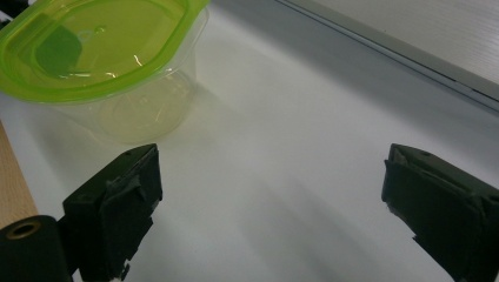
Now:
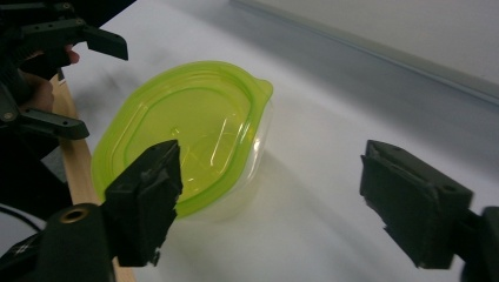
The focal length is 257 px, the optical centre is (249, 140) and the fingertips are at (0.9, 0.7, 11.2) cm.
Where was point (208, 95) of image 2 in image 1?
[142, 6]
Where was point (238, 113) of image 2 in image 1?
[171, 17]
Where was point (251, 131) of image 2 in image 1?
[182, 32]
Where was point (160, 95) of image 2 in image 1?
[85, 0]
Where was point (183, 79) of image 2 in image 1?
out of view
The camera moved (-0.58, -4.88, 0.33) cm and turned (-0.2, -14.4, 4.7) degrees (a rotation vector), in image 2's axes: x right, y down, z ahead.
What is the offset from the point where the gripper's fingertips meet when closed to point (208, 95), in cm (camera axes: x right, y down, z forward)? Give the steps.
In image 1: (142, 6)
Lens distortion: small
Without the rotation = (142, 6) rotated by (0.2, 14.4, -4.7) degrees = (202, 21)
Parallax in y = 21 - 95 = -74 px
Pixels from centre = 21 - 140 = -119 px
Depth = (focal length × move down - pixels from centre × move ahead) / parallax = (257 × (-4.88) - (-119) × 0.33) / (-74) = (-1254.16 - (-39.27)) / (-74) = -1214.89 / (-74) = 16.4 cm
Right of the camera = (x - centre x) × depth / focal length = (208 - 249) × 16.4 / 257 = -2.6 cm
Down from the camera = (y - centre y) × depth / focal length = (95 - 140) × 16.4 / 257 = -2.9 cm
Offset = (right, down, depth) - fingertips = (-2.6, -2.9, 16.4) - (0.9, 0.7, 11.2) = (-3.5, -3.6, 5.2) cm
Between the fingers? no
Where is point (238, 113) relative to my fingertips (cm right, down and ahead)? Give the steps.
In image 1: (171, 17)
Lens distortion: small
Without the rotation = (171, 17) rotated by (0.2, 14.4, -4.7) degrees = (228, 26)
Parallax in y = 26 - 113 = -87 px
Pixels from centre = 26 - 140 = -114 px
Depth = (focal length × move down - pixels from centre × move ahead) / parallax = (257 × (-4.88) - (-114) × 0.33) / (-87) = (-1254.16 - (-37.62)) / (-87) = -1216.54 / (-87) = 14.0 cm
Right of the camera = (x - centre x) × depth / focal length = (238 - 249) × 14.0 / 257 = -0.6 cm
Down from the camera = (y - centre y) × depth / focal length = (113 - 140) × 14.0 / 257 = -1.5 cm
Offset = (right, down, depth) - fingertips = (-0.6, -1.5, 14.0) - (0.9, 0.7, 11.2) = (-1.5, -2.2, 2.8) cm
Between the fingers? no
